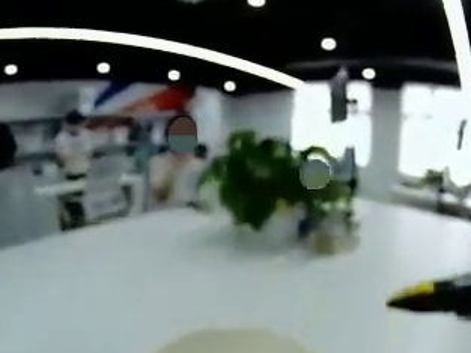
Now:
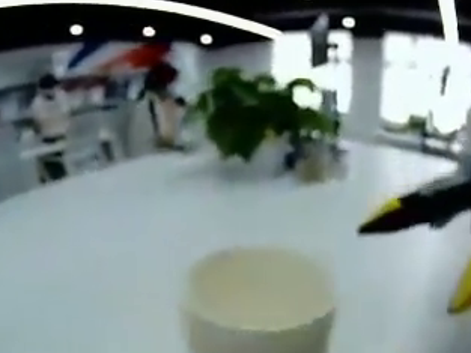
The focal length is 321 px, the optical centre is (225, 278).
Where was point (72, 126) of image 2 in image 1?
[94, 167]
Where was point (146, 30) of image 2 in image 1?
[172, 74]
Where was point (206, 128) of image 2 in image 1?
[220, 195]
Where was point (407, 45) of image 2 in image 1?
[424, 96]
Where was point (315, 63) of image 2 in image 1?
[334, 118]
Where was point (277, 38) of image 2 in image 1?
[299, 87]
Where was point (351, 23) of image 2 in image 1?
[371, 74]
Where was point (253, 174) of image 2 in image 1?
[265, 242]
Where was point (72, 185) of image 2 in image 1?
[89, 236]
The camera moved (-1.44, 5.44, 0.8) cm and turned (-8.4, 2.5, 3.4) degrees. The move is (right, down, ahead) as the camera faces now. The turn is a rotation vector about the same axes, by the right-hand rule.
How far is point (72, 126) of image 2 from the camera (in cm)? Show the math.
Match in image 1: (94, 167)
Lens distortion: too large to triangulate
Depth by eye: about 238.6 cm
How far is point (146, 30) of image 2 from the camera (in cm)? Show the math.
Match in image 1: (172, 74)
Lens distortion: too large to triangulate
Depth by eye: about 460.8 cm
